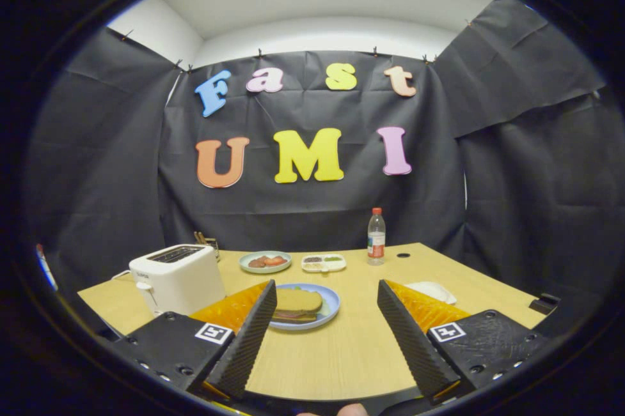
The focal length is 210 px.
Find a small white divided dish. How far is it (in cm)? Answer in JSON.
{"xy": [324, 262], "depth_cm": 70.1}
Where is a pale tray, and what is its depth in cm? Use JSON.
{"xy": [433, 290], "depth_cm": 38.4}
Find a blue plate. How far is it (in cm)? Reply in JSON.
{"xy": [329, 309], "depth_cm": 37.3}
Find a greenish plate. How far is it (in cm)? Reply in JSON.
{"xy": [264, 262], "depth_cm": 69.0}
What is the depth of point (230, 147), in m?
1.010
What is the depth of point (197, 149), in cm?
97.6
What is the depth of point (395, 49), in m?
1.073
